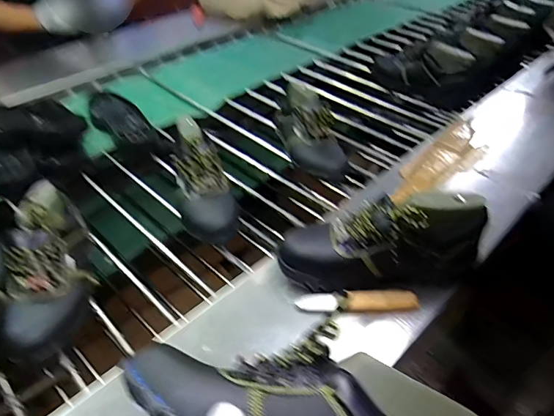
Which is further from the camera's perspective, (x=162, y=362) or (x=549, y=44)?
(x=549, y=44)

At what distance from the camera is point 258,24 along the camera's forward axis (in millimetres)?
1431

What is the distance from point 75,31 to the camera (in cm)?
140.7

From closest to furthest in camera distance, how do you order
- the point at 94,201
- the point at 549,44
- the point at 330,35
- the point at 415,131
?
the point at 94,201
the point at 415,131
the point at 549,44
the point at 330,35

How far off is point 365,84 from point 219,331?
2.860ft

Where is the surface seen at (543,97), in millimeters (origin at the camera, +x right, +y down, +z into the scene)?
(735, -302, 1174)

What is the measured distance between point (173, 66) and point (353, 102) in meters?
0.540

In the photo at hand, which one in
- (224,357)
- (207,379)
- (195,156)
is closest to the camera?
(207,379)

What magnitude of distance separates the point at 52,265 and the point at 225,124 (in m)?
0.552

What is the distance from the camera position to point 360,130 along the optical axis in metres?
1.035

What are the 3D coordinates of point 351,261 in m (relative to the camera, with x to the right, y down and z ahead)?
(0.100, 0.073, 0.558)

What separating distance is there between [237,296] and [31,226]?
30.2cm

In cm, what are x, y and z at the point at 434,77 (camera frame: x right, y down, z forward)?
(38.4, -31.8, 104.4)

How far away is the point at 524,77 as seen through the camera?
128.5cm

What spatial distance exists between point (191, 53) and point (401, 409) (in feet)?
4.026

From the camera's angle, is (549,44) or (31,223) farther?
(549,44)

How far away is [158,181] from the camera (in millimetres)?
893

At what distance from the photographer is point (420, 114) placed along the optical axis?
1100mm

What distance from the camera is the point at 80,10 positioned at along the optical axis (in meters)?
1.363

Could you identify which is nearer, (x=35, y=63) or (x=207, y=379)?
(x=207, y=379)

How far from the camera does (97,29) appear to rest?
4.643 feet

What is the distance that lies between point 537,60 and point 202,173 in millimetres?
1201

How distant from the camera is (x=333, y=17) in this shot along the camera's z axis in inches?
60.43
